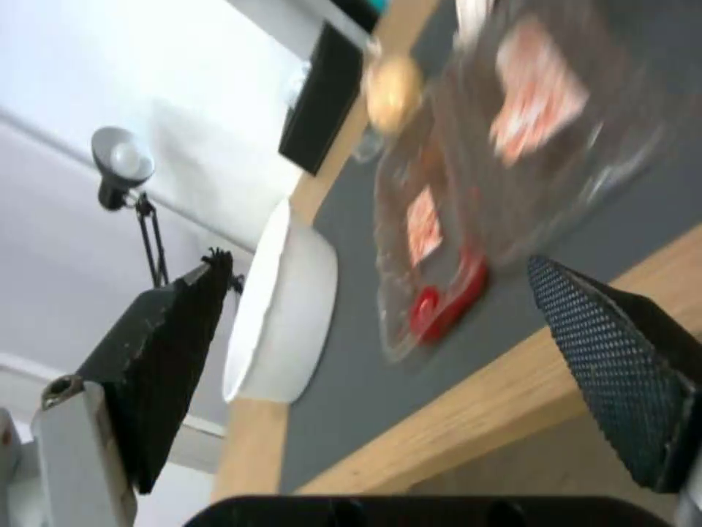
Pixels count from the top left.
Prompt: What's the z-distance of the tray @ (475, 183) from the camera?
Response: 29.9 centimetres

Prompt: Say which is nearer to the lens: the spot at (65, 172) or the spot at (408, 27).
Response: the spot at (408, 27)

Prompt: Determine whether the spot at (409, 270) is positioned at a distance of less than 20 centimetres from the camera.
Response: no

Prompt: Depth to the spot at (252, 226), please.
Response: 110.9 centimetres

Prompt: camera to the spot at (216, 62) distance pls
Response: 81.0 centimetres

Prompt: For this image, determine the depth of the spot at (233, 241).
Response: 114.7 centimetres

